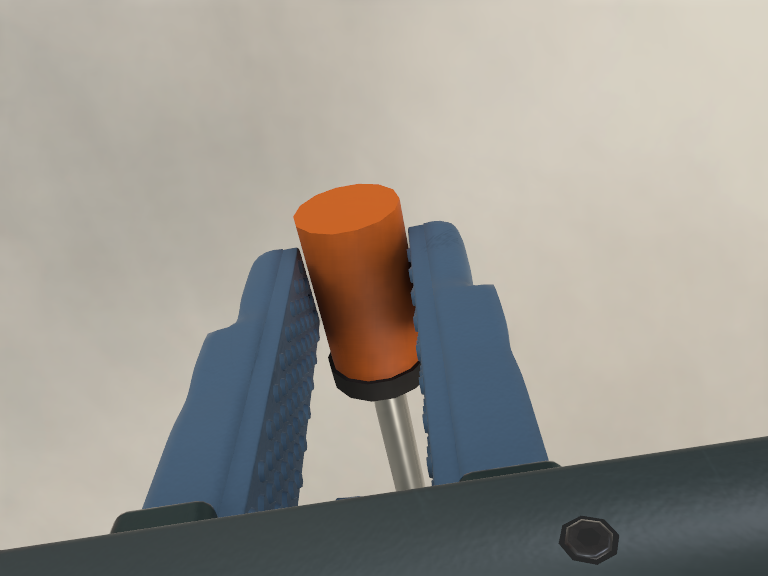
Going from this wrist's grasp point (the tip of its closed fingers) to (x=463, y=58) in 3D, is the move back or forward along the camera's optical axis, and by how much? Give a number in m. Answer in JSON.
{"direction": "forward", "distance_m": 0.098}

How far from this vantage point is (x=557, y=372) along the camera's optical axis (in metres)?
0.32

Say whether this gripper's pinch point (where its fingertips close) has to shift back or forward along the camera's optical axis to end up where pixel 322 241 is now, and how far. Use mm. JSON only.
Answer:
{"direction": "back", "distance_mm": 18}

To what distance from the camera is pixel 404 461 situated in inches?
6.90

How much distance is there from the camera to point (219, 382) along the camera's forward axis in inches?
4.30

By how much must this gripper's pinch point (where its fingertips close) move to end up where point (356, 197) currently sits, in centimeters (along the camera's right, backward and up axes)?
(-0.1, 0.8, 1.6)

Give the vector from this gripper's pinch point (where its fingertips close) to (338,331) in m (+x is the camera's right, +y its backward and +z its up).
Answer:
(-0.005, 0.006, -0.012)

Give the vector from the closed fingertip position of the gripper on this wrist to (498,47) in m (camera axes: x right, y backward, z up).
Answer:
(0.046, -0.096, 0.083)

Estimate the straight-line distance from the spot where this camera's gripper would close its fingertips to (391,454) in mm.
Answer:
51

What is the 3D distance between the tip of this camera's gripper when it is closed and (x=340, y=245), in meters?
0.02

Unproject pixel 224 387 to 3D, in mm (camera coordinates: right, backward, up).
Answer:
(-25, -108, -15)

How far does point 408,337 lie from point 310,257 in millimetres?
28

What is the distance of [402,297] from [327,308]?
16mm

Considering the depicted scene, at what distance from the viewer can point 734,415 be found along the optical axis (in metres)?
0.33

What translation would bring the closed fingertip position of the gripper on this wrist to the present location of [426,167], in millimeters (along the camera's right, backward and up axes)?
(21, -119, 44)

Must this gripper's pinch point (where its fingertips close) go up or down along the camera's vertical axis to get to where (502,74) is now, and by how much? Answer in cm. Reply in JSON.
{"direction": "up", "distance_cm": 7.5}

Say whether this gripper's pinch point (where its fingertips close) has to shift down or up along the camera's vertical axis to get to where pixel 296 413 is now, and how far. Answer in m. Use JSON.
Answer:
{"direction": "down", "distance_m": 0.025}

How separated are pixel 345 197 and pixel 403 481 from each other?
0.255 feet

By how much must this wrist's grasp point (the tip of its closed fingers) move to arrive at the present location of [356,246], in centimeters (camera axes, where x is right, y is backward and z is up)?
(-0.1, 1.9, 0.5)

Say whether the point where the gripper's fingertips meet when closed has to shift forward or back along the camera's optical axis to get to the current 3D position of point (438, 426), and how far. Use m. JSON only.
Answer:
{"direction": "back", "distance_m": 0.061}
